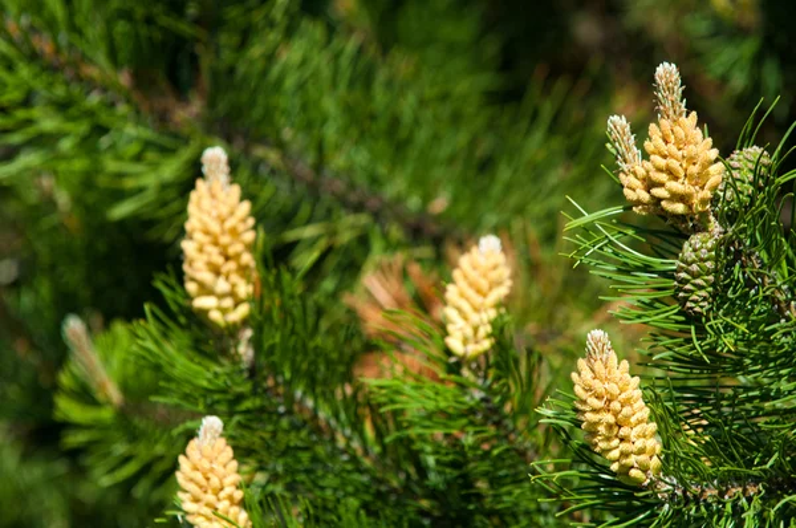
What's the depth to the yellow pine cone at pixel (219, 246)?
about 20.1 inches
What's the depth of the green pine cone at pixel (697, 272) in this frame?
about 17.0 inches
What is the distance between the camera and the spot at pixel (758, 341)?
about 17.3 inches
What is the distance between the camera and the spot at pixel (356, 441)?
about 21.6 inches
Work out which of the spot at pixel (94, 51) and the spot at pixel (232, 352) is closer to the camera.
the spot at pixel (232, 352)
